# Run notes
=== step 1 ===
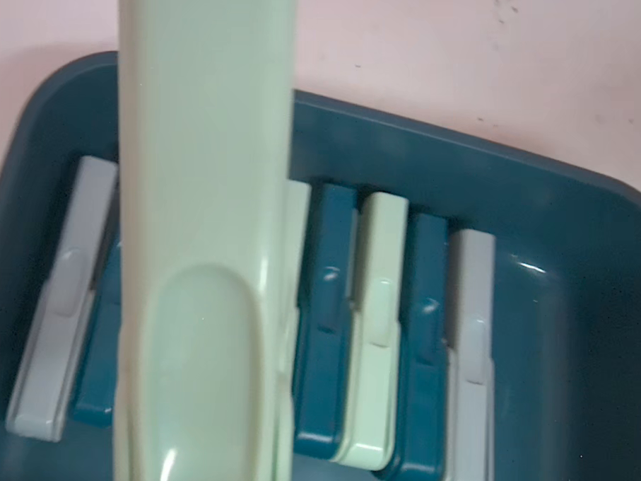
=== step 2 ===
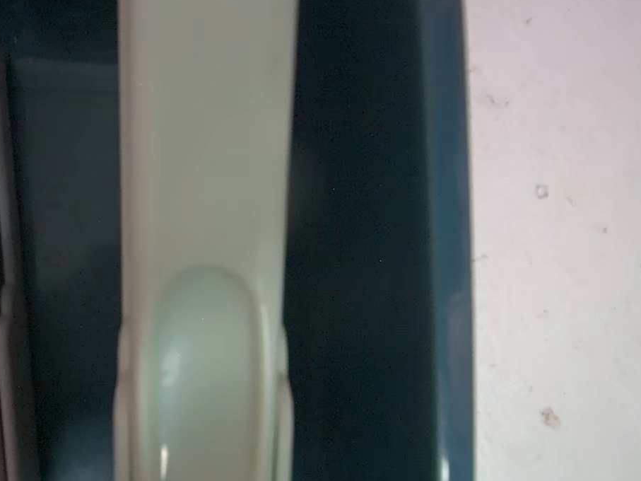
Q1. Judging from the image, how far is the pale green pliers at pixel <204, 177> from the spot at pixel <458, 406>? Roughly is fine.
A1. 5 cm

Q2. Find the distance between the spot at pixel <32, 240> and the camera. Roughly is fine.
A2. 11 cm

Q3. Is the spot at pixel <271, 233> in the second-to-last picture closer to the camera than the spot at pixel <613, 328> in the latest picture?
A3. yes

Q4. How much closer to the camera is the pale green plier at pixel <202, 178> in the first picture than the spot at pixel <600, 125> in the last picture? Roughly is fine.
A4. 12 cm

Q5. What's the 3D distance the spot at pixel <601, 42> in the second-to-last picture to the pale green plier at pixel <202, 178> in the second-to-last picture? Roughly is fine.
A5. 45 cm

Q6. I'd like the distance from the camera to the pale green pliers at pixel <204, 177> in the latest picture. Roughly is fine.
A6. 6 cm

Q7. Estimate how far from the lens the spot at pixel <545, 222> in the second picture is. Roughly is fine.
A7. 18 cm

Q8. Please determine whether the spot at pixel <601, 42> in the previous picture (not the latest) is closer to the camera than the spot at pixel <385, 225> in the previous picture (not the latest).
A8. no

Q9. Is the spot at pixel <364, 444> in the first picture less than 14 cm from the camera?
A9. no

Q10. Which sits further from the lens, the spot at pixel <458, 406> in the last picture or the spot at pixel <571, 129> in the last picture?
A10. the spot at pixel <571, 129> in the last picture

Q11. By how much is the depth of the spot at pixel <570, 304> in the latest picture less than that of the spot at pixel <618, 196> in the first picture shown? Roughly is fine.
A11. 13 cm

